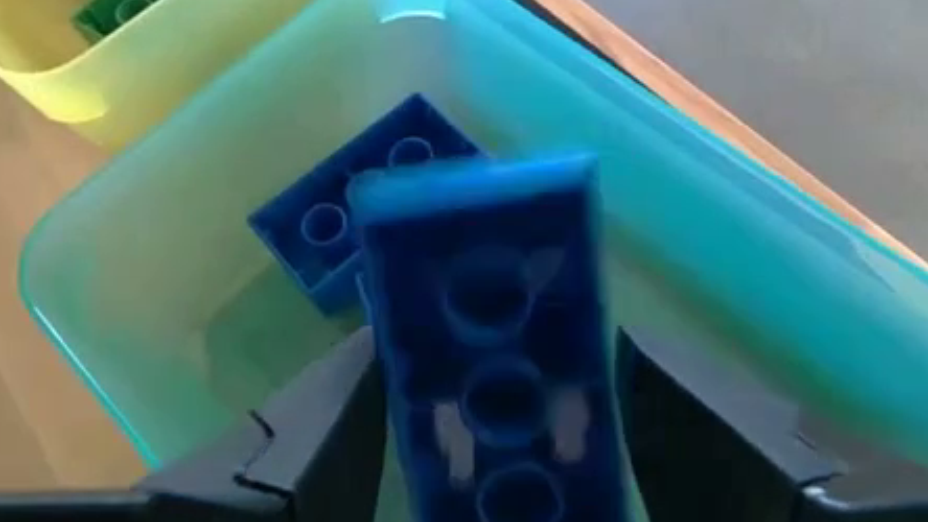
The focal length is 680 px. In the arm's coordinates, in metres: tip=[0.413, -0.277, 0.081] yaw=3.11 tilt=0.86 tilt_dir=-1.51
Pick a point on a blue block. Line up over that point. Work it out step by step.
Blue block: pixel (494, 381)
Spot straight below the gripper: (509, 350)
Error right in the picture: about -0.003 m
Error up in the picture: about -0.010 m
Picture right, in the arm's axes = (cos(yaw), sin(yaw)) = (cos(3.11), sin(3.11)) = (-1.000, 0.032)
Picture up, in the arm's axes = (-sin(yaw), cos(yaw)) = (-0.032, -1.000)
Move = error right * picture right + error up * picture up = -0.003 * (-1.000, 0.032) + (-0.010) * (-0.032, -1.000) = (0.003, 0.010) m
Goal = tip + move = (0.413, -0.277) + (0.003, 0.010) = (0.416, -0.267) m
Length of the move = sqrt(0.003^2 + 0.010^2) = 0.010 m
Lined up before moving (within 0.02 m)? 0.010 < 0.02, so yes
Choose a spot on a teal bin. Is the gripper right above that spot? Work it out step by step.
Teal bin: pixel (766, 307)
Spot straight below the gripper: (509, 350)
Error right in the picture: about 0.066 m
Error up in the picture: about 0.030 m
Picture right, in the arm's axes = (cos(yaw), sin(yaw)) = (cos(3.11), sin(3.11)) = (-1.000, 0.032)
Picture up, in the arm's axes = (-sin(yaw), cos(yaw)) = (-0.032, -1.000)
Move = error right * picture right + error up * picture up = 0.066 * (-1.000, 0.032) + 0.030 * (-0.032, -1.000) = (-0.067, -0.028) m
Goal = tip + move = (0.413, -0.277) + (-0.067, -0.028) = (0.346, -0.305) m
Length of the move = sqrt((-0.067)^2 + (-0.028)^2) = 0.073 m
Lined up (within 0.02 m)? 0.073 >= 0.02, so no
